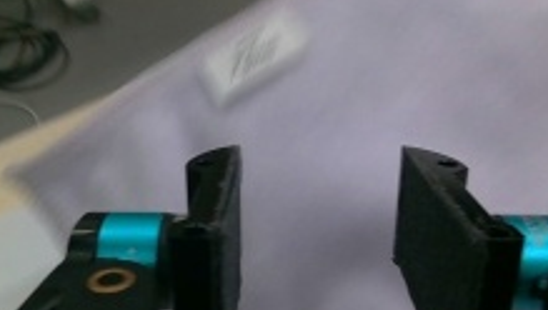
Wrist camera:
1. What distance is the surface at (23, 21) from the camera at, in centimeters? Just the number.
148.4
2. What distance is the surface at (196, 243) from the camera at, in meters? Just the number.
0.076
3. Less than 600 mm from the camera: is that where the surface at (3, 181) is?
Yes
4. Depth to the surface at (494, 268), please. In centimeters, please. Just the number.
7.5
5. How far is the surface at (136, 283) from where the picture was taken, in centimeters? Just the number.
7.0
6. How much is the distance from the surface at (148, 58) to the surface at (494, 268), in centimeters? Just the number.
136.3
